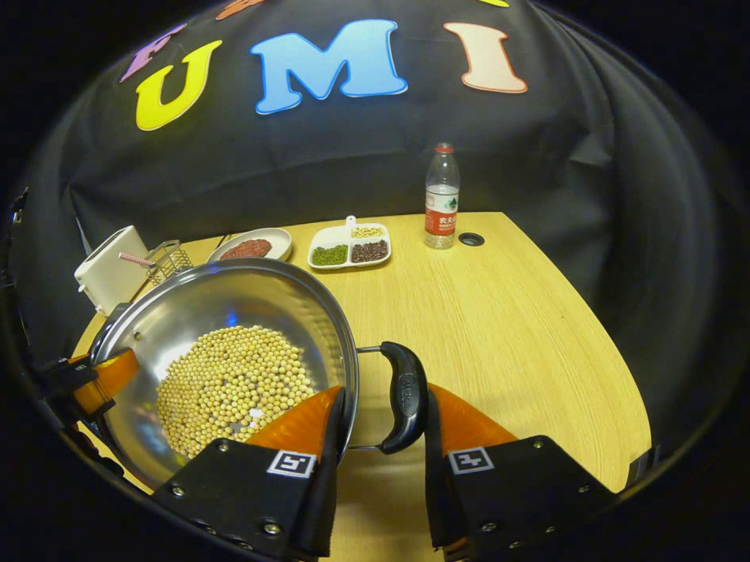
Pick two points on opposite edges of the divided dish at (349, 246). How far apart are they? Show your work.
Actual size ≈ 16.3 cm
Edges: (311, 246), (389, 237)
Apparent size = sqrt((389 - 311)^2 + (246 - 237)^2) = 79 px
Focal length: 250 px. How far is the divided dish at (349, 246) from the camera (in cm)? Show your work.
Depth = focal length * actual size / apparent size = 250 * 16.3 / 79 = 51.6 cm
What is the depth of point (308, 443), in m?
0.076
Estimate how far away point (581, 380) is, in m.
0.215
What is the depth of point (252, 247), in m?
0.509
